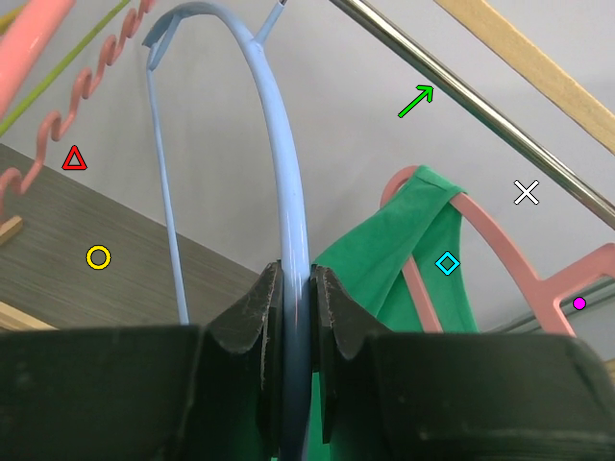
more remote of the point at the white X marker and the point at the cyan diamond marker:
The point at the white X marker
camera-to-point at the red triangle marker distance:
25.4 inches
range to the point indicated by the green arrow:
19.0 inches
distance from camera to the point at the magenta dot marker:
25.9 inches
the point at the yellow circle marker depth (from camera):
24.2 inches
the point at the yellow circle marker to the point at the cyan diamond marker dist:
21.4 inches
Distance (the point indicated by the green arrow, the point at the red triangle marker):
23.1 inches
